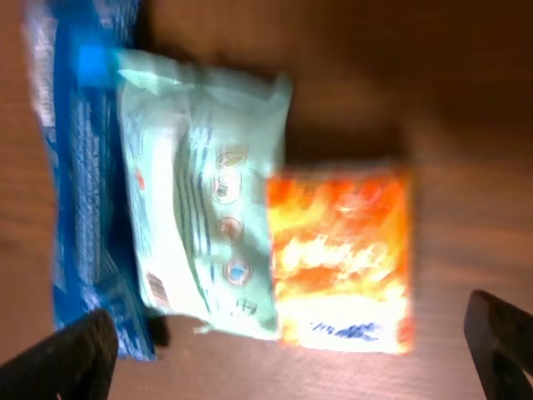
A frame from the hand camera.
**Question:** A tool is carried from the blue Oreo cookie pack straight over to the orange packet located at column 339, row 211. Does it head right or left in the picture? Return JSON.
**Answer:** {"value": "right"}

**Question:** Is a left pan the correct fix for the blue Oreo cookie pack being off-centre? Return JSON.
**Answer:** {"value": "yes"}

